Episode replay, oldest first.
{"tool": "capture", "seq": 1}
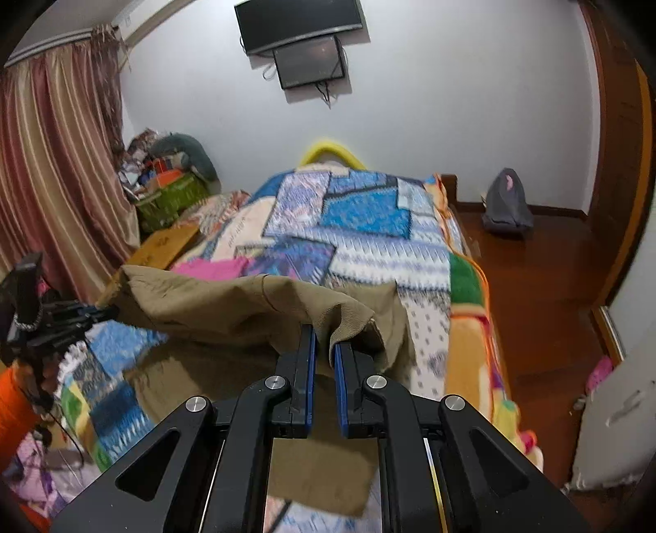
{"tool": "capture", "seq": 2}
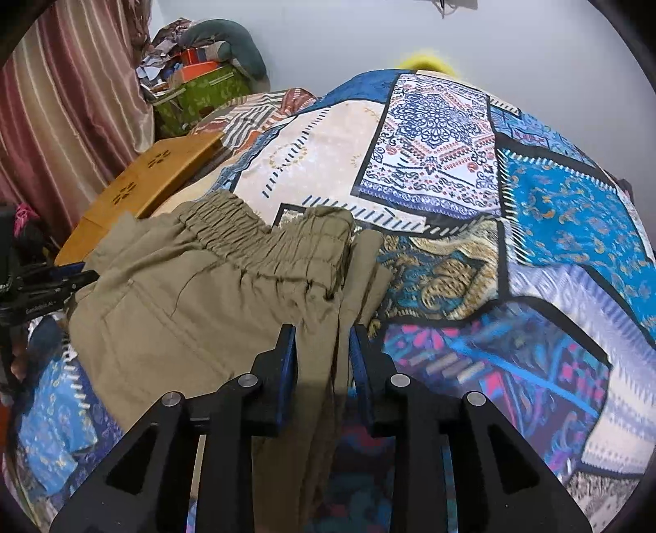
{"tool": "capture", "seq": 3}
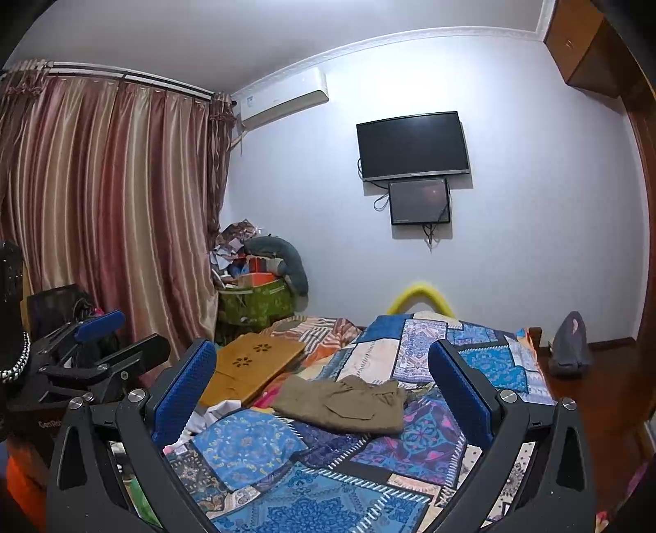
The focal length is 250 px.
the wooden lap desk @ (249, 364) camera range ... 90.5 centimeters
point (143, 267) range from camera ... 133.9 centimeters
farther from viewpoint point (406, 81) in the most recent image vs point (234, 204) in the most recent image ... point (234, 204) in the most recent image
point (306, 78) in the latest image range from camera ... 157.1 centimeters
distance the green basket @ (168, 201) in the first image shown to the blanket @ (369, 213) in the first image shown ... 147.0 centimeters
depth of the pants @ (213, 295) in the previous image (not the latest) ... 17.1 centimeters
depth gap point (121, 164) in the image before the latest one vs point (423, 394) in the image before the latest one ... 94.2 centimeters
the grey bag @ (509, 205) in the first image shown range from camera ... 114.3 centimeters
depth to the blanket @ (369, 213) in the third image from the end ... 59.0 centimeters
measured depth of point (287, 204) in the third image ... 199.9 centimeters
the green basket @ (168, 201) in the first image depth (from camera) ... 144.9 centimeters
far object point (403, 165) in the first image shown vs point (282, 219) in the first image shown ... point (403, 165) in the first image shown
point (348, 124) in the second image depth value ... 34.6 centimeters
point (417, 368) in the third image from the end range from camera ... 30.6 centimeters
